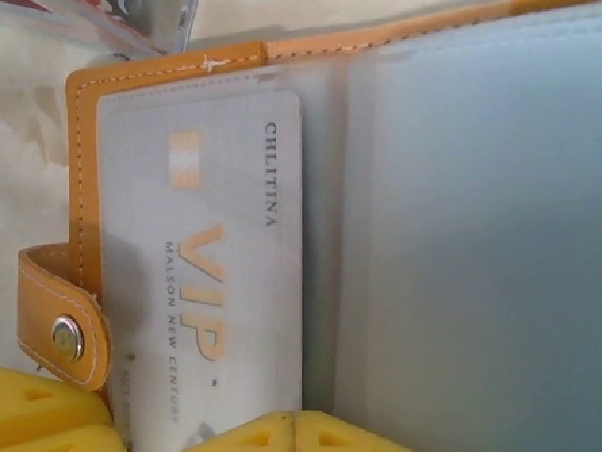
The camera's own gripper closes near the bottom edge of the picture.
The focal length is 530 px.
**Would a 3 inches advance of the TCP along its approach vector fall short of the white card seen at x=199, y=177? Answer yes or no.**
no

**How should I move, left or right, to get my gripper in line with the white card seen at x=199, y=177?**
left

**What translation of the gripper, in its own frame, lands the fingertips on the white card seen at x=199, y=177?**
0.7 inches to the left / 1.5 inches up / 1.1 inches forward

